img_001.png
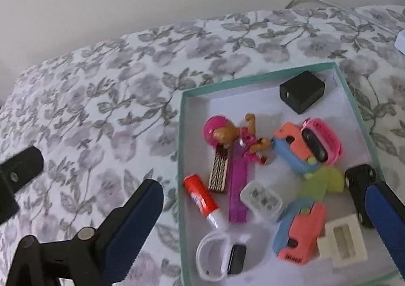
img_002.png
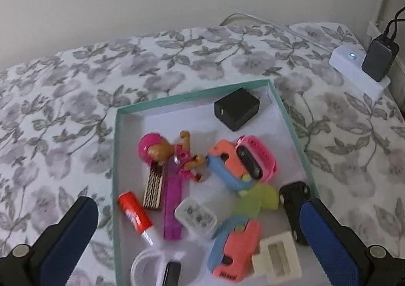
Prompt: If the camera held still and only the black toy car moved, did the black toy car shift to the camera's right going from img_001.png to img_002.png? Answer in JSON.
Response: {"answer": "no"}

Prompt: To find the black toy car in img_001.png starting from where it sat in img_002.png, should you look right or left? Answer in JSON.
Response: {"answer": "right"}

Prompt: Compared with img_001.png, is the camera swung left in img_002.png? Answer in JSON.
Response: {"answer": "no"}

